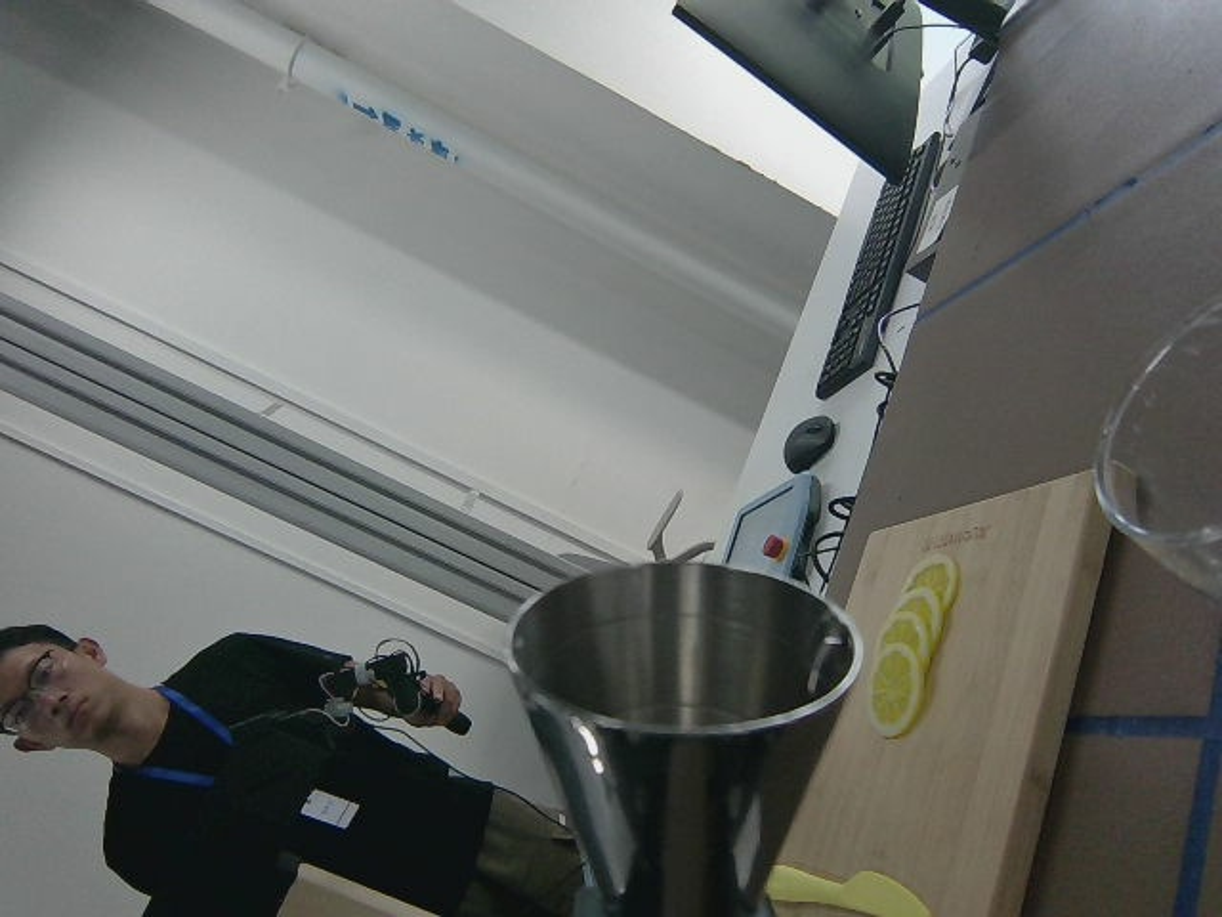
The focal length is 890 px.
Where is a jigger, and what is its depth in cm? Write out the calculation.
Pixel: (680, 744)
Edges: (539, 740), (825, 740)
Span in pixels = 825 - 539 = 286 px
True span ~ 4.8 cm
Distance from the camera = focal length * true span / span in pixels = 890 * 4.8 / 286 = 14.9 cm
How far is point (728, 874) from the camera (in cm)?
14.6
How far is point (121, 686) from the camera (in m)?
1.61
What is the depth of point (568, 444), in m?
2.81
